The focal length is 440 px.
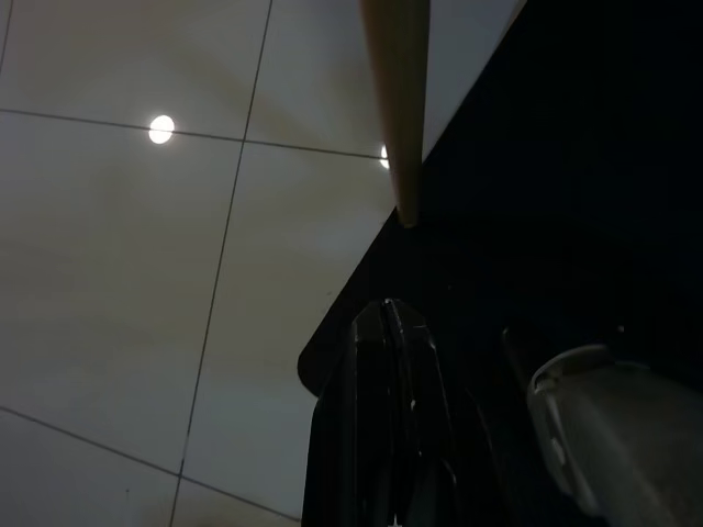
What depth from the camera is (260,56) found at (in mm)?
785

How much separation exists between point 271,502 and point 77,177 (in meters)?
0.738

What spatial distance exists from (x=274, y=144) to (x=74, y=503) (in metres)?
0.794

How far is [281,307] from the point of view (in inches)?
29.21

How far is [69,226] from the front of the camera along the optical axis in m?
0.877

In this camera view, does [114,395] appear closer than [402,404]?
No

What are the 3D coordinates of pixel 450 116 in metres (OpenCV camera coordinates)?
(0.150, -0.233, 0.665)

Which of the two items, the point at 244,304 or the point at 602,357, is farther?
the point at 244,304

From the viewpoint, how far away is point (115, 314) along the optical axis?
83.9 cm

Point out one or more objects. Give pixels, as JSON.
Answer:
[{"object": "wooden table leg", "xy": [398, 99]}, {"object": "dark mat", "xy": [548, 221]}]

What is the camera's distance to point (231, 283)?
77.5cm

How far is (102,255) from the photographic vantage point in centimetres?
85.3

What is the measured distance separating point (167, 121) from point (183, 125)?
0.149 ft

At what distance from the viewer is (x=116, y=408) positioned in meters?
0.827

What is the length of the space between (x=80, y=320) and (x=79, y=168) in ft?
1.014

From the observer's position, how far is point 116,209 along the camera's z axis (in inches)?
33.45

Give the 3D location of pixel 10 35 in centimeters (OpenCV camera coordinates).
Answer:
(-75.4, -51.4, 94.1)
